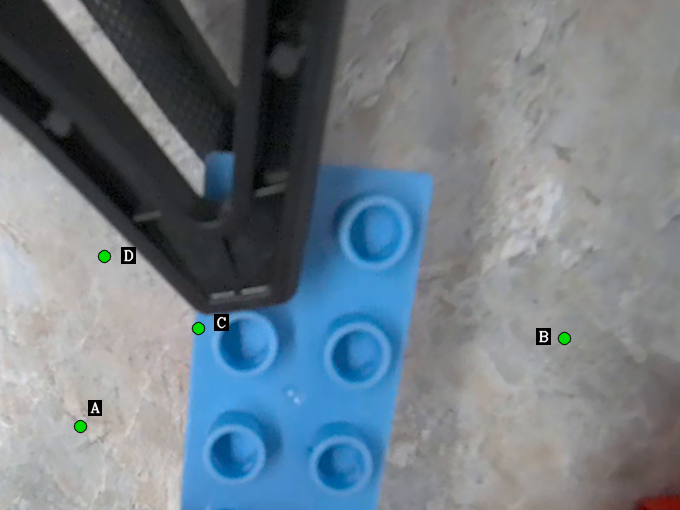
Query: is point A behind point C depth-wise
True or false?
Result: true
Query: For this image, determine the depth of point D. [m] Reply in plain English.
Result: Estimated at 0.124 m.
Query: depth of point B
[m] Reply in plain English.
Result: The depth is 0.142 m.
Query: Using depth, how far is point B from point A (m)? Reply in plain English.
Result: Estimated: 0.106 m.
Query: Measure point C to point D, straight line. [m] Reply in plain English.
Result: Looks like 0.046 m.
